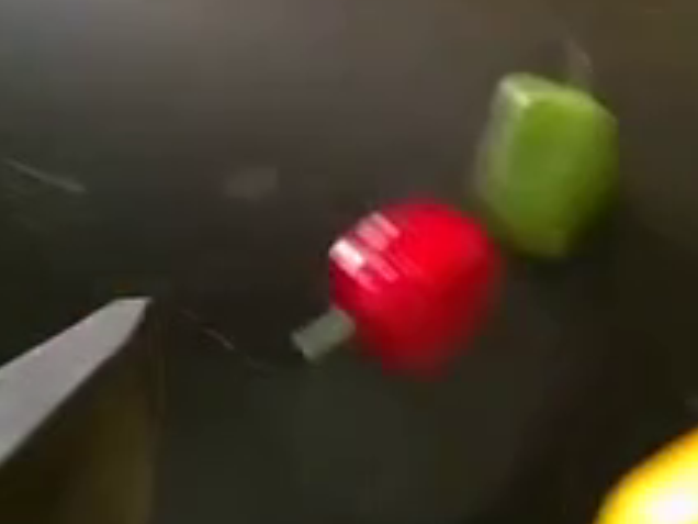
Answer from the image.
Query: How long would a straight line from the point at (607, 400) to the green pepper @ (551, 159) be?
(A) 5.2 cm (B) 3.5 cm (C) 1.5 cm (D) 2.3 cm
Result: A
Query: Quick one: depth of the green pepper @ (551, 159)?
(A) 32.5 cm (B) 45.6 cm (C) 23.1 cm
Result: C
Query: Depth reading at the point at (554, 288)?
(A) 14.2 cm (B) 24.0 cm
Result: B
